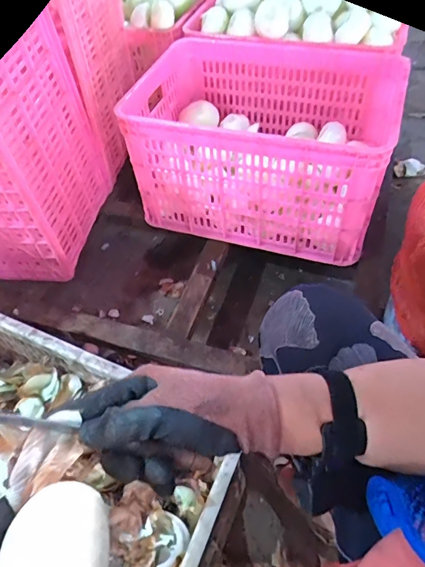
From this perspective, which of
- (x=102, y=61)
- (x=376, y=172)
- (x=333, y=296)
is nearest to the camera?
(x=333, y=296)

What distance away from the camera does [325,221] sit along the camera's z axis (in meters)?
0.86

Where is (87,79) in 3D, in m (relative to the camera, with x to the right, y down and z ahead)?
(-0.255, -0.417, 0.864)

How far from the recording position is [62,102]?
81.2cm

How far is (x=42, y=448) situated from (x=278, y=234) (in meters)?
0.72

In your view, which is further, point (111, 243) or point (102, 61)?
point (111, 243)

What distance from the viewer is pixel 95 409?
1.051 feet

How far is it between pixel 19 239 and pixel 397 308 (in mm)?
723

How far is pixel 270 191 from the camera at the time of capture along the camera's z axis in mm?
825

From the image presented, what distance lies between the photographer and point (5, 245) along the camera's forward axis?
0.84 m

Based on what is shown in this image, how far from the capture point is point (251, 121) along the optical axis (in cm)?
109.7

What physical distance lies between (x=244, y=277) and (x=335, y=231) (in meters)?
0.32

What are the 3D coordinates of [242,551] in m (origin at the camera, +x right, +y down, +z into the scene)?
(0.049, 0.444, 0.699)

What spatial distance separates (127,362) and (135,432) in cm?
63.6

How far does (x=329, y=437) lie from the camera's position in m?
0.33

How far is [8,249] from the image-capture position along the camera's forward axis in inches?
33.57

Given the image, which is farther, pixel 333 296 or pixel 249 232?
pixel 249 232

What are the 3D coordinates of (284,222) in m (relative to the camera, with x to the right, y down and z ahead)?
(0.152, -0.128, 0.885)

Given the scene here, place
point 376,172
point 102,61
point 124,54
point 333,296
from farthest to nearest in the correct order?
point 124,54
point 102,61
point 376,172
point 333,296

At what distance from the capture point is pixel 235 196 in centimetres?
86.8

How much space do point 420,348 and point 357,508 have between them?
0.39 m

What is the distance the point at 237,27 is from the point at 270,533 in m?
1.08

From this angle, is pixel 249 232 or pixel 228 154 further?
pixel 249 232
